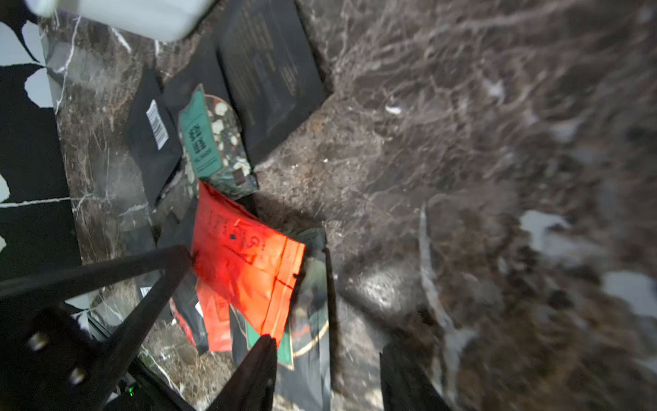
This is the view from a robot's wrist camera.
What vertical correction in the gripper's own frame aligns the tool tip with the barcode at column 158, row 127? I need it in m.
up: 0.061 m
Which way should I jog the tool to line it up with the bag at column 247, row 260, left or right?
left
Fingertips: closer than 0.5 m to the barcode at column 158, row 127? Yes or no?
yes
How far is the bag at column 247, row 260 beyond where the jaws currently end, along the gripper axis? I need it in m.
0.034 m
